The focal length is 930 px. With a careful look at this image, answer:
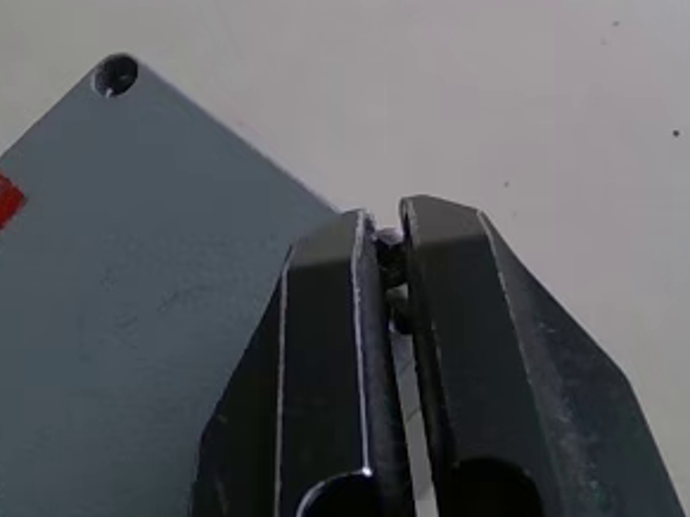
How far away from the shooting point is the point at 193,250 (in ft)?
0.40

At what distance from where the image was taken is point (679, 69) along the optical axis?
0.606 feet

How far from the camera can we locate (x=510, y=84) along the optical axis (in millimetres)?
190

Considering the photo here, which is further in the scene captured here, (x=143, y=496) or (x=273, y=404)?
(x=143, y=496)

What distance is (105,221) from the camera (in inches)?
4.94

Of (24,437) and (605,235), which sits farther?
(605,235)

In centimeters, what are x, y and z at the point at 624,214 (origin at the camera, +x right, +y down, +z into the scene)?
(5.3, -0.8, 17.4)

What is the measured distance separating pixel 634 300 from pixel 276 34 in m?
0.10

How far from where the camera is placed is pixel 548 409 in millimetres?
69

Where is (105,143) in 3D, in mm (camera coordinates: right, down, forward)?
(-34, -16, 130)

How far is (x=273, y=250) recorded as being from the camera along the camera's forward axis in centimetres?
11.8

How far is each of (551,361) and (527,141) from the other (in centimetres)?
11.7

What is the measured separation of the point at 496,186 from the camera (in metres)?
0.18

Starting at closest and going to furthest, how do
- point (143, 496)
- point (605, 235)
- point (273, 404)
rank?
1. point (273, 404)
2. point (143, 496)
3. point (605, 235)

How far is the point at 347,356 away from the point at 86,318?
0.05 meters

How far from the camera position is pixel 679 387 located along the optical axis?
16.0 centimetres

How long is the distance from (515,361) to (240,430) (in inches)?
0.91

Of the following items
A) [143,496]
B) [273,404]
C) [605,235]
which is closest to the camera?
[273,404]

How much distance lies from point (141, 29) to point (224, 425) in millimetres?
154

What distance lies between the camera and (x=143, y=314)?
0.12 metres

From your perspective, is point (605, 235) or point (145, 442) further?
point (605, 235)

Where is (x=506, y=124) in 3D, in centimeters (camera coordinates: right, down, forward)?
(3.3, -2.7, 18.6)

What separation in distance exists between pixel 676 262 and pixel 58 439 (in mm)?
112
